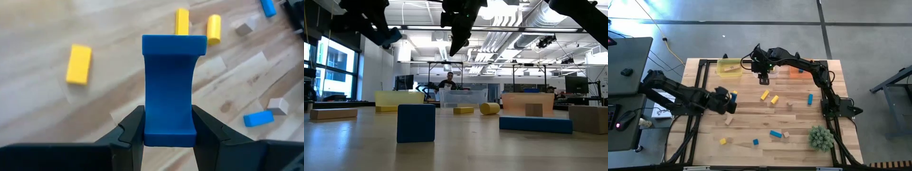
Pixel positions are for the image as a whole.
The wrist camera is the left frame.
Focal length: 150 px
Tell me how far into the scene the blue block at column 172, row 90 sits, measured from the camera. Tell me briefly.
Depth: 9.4 cm.
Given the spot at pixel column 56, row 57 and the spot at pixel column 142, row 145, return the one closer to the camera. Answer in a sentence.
It's the spot at pixel column 142, row 145.
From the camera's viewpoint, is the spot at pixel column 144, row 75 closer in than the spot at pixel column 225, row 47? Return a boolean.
true
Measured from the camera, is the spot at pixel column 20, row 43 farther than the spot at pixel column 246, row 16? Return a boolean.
false
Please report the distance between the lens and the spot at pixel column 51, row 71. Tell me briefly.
Roughly 23.8 cm.
